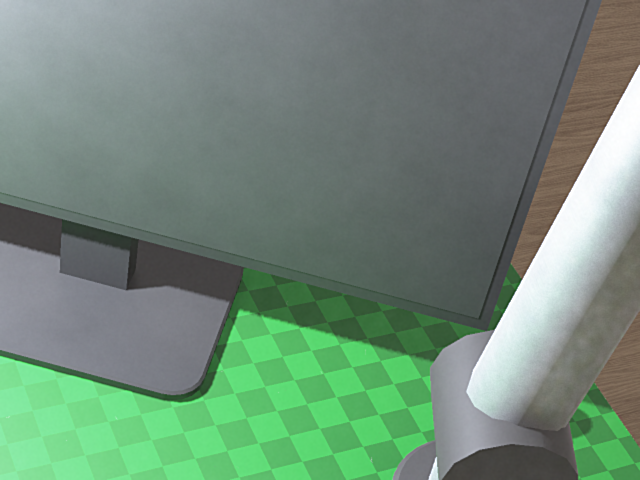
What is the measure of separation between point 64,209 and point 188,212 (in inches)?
3.89

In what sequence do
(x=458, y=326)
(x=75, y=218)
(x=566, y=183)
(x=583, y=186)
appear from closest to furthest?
(x=583, y=186) → (x=75, y=218) → (x=458, y=326) → (x=566, y=183)

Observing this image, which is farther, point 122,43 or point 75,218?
point 75,218

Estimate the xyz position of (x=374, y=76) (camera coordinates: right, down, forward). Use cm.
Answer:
(3.6, -10.7, 92.5)

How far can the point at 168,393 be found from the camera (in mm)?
1052

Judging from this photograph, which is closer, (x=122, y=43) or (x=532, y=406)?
(x=532, y=406)

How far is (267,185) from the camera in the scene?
1.005 metres

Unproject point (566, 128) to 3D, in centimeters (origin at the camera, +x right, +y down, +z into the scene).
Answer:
(42.5, -19.2, 244.1)

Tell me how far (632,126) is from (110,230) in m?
0.458

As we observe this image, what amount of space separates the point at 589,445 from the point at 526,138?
285mm

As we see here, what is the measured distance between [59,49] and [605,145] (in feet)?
1.290

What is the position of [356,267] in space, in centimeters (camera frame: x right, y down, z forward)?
(2.7, 2.0, 103.9)

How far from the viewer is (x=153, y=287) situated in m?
1.127

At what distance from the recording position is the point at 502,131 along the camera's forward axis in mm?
933

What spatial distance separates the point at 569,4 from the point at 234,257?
1.088 feet

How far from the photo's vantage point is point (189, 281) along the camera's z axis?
1.138m

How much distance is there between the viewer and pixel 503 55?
0.894m

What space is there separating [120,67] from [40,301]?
0.227m

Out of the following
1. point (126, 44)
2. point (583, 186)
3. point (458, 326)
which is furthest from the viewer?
point (458, 326)

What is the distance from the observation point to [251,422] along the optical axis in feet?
3.462

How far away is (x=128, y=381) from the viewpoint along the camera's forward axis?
1053 millimetres

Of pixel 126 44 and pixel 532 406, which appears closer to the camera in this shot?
pixel 532 406

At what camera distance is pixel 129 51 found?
0.953m
